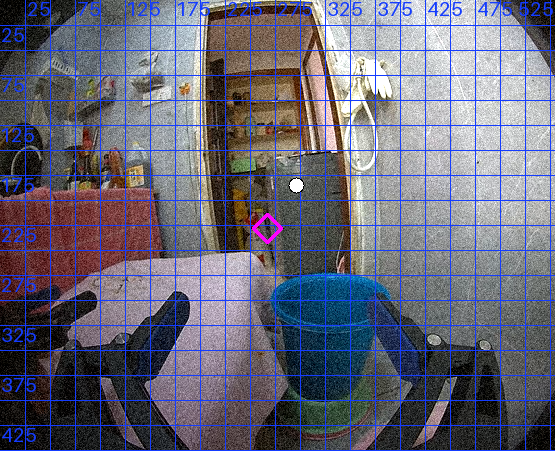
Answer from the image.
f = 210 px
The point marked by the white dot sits 1309 mm from the camera.
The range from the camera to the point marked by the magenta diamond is 1927 mm.
